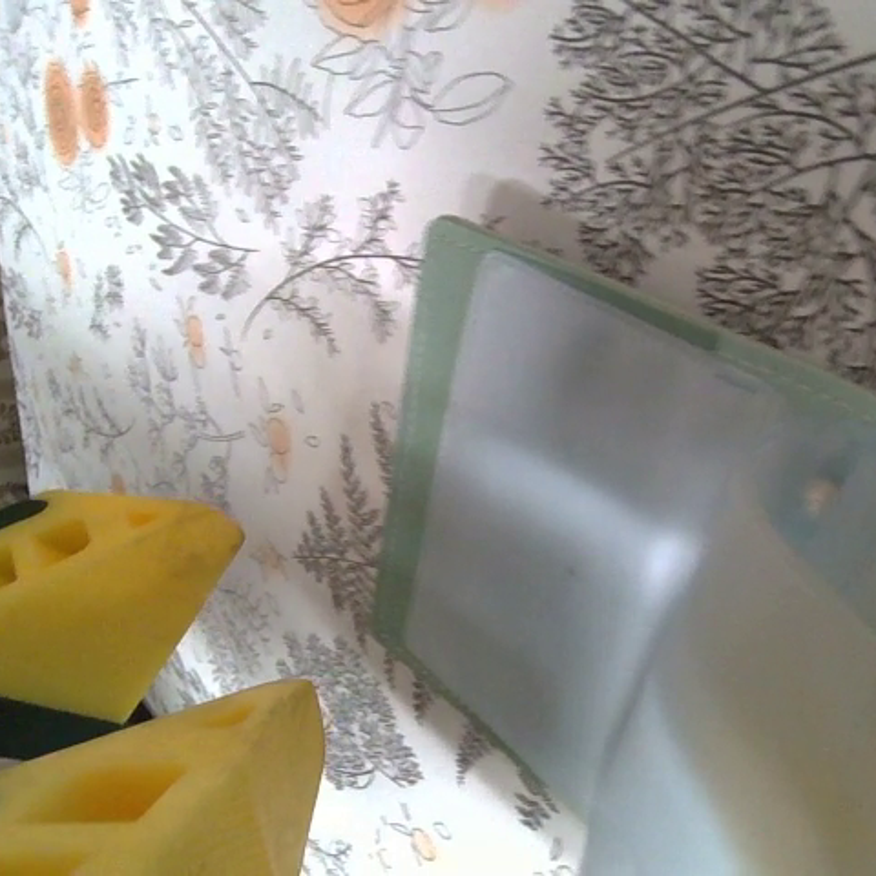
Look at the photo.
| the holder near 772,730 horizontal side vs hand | right |
